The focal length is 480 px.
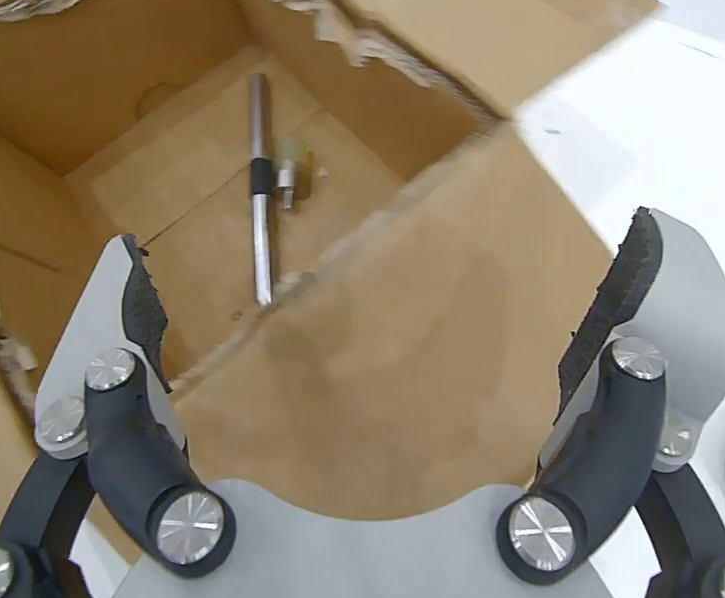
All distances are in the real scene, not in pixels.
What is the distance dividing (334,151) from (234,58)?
0.154 meters

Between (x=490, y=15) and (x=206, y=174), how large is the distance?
27.9cm

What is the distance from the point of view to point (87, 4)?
330mm

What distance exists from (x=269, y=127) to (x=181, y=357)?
7.70 inches

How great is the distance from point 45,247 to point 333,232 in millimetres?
192

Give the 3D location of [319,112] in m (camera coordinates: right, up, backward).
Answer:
(-0.043, 0.157, -0.397)

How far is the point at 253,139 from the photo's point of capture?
392 millimetres

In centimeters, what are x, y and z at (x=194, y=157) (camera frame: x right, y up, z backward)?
(-15.1, 12.0, -41.3)

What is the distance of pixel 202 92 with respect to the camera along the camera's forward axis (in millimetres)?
430

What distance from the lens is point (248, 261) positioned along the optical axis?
0.375 m

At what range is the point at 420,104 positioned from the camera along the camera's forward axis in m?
0.249

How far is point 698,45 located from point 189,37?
440 mm

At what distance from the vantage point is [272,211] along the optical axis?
0.377 metres

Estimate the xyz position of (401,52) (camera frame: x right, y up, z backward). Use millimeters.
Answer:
(17, 124, -229)

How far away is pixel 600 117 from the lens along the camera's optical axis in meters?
0.353

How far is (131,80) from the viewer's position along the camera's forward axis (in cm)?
39.8

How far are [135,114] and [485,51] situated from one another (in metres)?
0.351

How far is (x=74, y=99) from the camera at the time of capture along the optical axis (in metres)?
0.385
